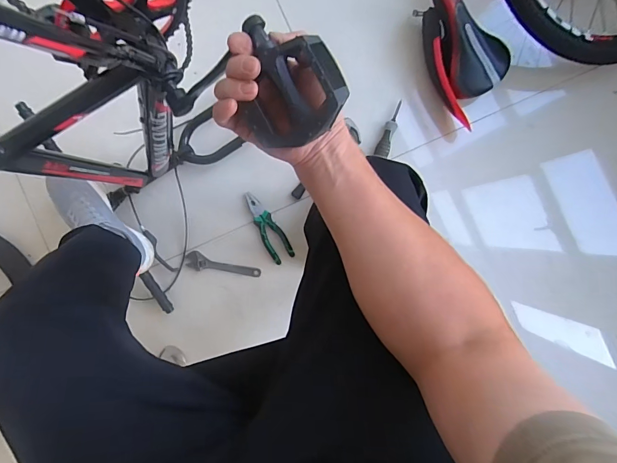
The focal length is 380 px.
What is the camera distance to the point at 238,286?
36.34 inches

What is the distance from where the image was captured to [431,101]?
0.90m

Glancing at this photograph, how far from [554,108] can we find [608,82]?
12.60 inches

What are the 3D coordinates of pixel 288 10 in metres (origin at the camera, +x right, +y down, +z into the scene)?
(-0.053, -0.546, 0.929)

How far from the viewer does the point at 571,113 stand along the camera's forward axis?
161.6 centimetres

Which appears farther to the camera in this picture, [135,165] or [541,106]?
[541,106]

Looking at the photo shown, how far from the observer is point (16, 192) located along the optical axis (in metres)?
0.90

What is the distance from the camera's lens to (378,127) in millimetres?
915

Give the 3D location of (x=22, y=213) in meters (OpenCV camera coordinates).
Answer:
(-0.736, -0.045, 0.896)

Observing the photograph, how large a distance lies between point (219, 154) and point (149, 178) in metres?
0.18

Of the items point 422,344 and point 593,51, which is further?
point 593,51

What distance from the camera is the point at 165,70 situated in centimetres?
42.4

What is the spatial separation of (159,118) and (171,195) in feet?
1.19

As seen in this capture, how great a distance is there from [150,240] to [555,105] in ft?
5.73

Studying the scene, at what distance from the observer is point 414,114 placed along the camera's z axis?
904 mm

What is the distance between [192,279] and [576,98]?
5.292 feet

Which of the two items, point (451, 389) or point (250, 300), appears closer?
point (451, 389)

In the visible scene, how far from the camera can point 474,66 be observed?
0.83 meters

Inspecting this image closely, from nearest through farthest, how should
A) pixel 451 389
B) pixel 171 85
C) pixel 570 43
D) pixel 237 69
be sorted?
pixel 451 389 → pixel 237 69 → pixel 171 85 → pixel 570 43

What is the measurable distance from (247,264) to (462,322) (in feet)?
2.18

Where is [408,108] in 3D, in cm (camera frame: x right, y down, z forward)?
(22.9, -28.8, 90.6)

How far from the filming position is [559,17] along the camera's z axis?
0.80 meters

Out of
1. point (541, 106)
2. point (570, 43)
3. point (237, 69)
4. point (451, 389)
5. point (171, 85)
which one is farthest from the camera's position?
point (541, 106)
